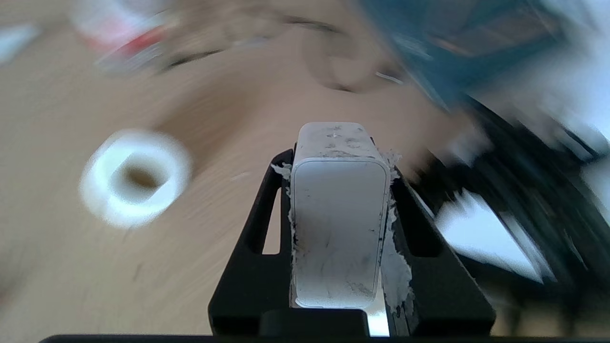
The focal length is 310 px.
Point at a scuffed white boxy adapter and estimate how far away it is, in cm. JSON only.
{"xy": [338, 229], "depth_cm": 10.8}
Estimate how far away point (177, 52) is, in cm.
44.3
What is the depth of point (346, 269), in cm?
11.4
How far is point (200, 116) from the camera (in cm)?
44.1
